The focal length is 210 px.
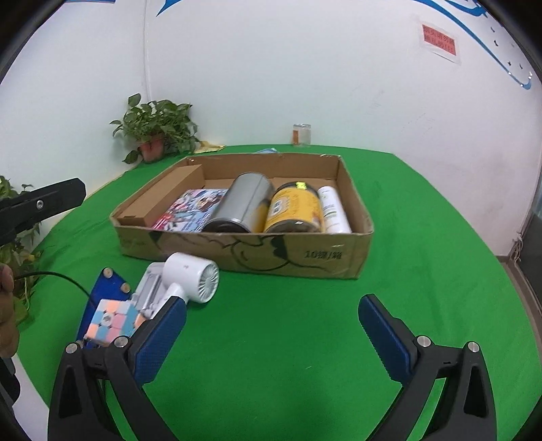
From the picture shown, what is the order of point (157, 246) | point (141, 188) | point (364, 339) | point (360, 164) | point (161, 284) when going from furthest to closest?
point (360, 164) > point (141, 188) > point (157, 246) > point (161, 284) > point (364, 339)

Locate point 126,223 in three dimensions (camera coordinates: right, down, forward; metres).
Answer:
(-0.260, -0.023, 0.310)

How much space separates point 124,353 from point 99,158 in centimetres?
98.2

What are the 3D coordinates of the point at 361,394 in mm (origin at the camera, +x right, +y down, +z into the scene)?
(88, 154, 145)

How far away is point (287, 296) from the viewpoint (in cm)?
25.2

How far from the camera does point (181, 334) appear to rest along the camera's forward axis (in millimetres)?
207

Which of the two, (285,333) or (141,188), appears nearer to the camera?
(285,333)

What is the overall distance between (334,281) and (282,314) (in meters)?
0.084

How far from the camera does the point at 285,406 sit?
145mm

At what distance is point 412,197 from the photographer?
18.19 inches

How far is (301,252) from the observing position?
0.834 feet

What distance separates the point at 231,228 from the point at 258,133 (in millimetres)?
775

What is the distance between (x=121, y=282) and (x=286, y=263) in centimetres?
24.1

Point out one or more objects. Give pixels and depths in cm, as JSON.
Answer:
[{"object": "cardboard box", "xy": [244, 251], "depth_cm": 26.6}]

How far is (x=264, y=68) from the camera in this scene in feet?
2.254

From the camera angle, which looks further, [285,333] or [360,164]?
[360,164]

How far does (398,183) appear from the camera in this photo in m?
0.534

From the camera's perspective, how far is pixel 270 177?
1.749ft
